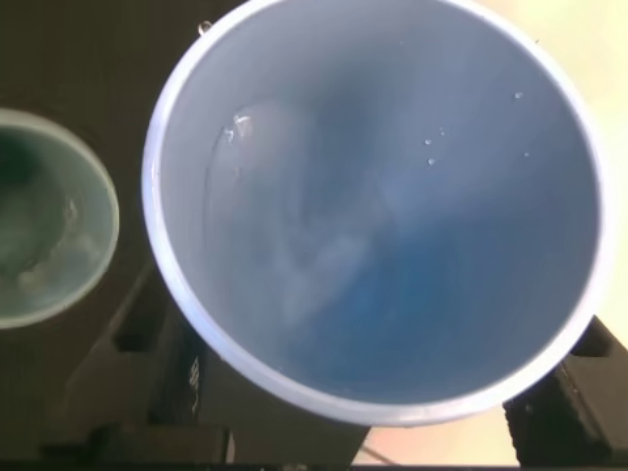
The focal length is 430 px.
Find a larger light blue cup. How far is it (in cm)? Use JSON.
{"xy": [382, 196], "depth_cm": 13.1}
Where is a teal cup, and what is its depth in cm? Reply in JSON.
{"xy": [4, 215], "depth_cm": 21.6}
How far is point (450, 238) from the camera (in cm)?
11.8
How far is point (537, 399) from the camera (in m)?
0.079
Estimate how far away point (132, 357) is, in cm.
7.4
